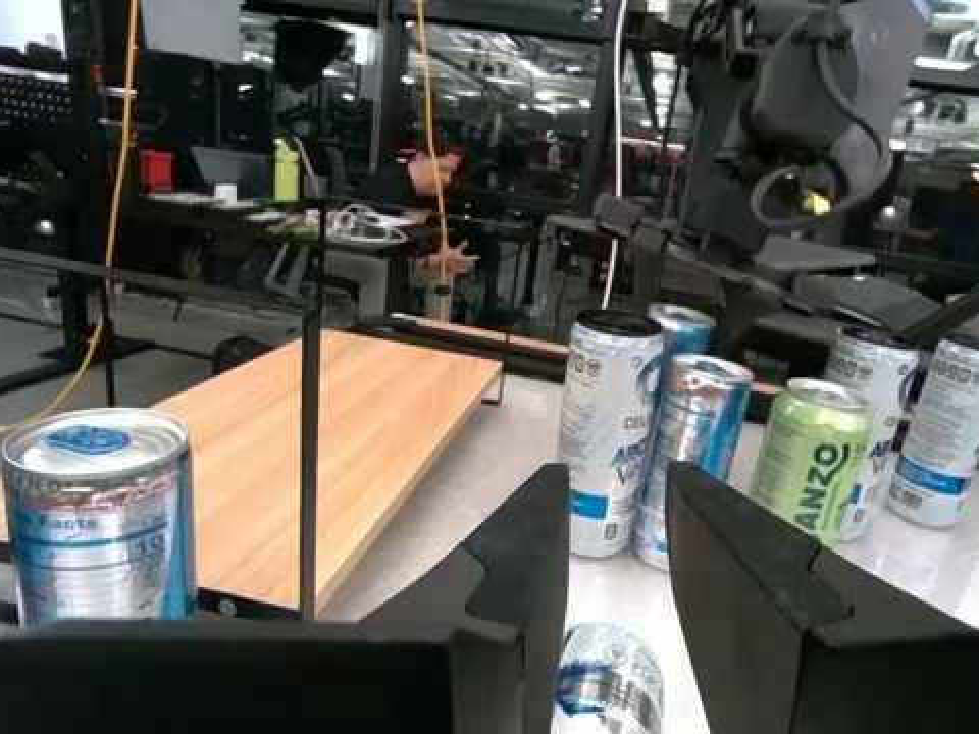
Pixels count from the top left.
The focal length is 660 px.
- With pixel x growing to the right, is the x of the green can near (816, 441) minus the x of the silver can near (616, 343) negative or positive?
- positive
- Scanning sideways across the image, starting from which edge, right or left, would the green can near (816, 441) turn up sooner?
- right
